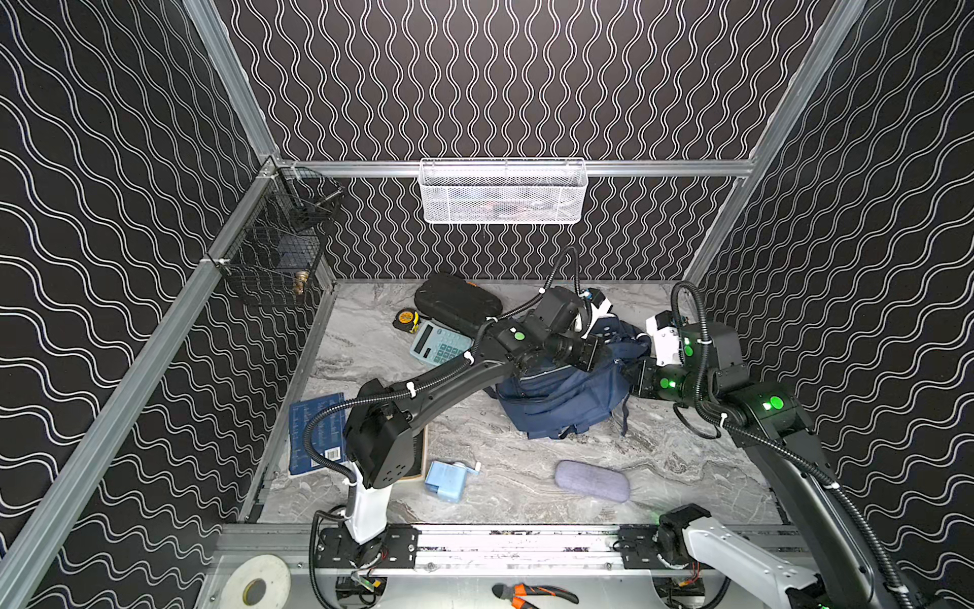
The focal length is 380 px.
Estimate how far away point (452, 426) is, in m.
0.93
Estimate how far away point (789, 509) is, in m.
0.48
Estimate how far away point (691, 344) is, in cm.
51.2
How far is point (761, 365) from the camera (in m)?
0.93
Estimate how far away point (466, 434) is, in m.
0.91
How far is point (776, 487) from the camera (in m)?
0.49
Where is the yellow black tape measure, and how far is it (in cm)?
(408, 319), 109.0 cm
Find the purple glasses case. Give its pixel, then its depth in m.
(605, 483), 0.810 m
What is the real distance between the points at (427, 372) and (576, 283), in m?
0.32
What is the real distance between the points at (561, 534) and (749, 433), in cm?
49.6
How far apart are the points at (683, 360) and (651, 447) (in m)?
0.44
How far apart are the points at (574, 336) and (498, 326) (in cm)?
15.9
